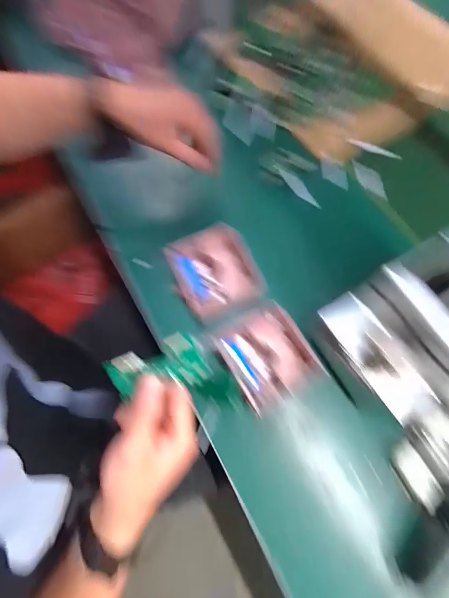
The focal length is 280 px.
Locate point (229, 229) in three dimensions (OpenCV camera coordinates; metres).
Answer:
(0.007, -0.105, 0.427)

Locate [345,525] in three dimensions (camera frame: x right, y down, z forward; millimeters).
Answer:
(163, 308, 380)

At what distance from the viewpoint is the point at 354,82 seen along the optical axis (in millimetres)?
545

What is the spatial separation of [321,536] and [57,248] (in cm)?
119.3

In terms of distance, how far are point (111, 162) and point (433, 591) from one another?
0.74m

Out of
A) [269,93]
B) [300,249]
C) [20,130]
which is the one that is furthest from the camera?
[300,249]

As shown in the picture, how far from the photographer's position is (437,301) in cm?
29.4

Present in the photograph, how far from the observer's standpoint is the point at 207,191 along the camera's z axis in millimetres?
464

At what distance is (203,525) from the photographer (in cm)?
73.6

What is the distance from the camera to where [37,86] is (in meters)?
0.31

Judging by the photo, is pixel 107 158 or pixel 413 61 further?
pixel 413 61

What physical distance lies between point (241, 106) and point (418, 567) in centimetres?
73.7

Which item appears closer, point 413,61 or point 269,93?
point 269,93

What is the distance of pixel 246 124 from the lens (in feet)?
1.78

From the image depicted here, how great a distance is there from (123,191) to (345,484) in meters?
0.57

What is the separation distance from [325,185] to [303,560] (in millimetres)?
567

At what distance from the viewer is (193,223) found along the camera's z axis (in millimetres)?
554

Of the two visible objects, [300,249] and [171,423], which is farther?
[300,249]

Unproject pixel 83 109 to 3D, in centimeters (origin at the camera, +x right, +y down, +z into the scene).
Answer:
(-16.9, -22.7, 33.7)

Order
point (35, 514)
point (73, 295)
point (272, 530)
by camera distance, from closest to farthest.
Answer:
point (35, 514)
point (272, 530)
point (73, 295)

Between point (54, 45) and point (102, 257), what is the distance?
26.79 inches

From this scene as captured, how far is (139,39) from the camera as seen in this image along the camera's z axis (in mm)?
547

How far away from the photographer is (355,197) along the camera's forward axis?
1.712ft
